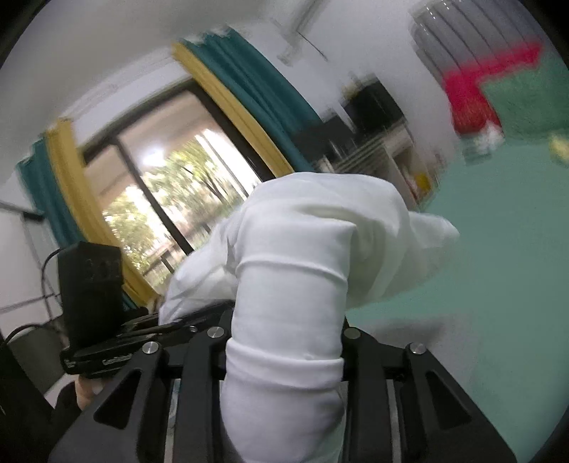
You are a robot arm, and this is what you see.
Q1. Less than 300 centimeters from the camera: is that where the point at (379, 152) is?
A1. Yes

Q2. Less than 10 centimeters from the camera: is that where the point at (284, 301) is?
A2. Yes

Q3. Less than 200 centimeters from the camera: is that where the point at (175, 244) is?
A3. Yes

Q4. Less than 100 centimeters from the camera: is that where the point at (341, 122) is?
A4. No

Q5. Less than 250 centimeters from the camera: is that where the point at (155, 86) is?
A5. Yes

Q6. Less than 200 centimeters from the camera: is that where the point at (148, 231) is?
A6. Yes

